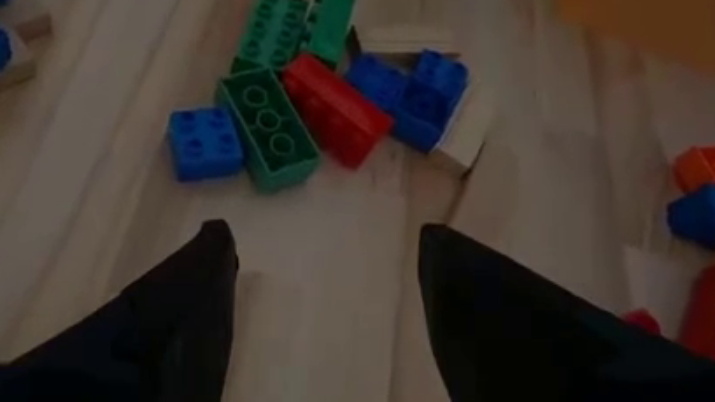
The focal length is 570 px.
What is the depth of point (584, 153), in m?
0.373
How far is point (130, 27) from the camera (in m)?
0.341
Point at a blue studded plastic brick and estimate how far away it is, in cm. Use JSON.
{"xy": [205, 146], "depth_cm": 28.6}
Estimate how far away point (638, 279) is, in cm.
33.0
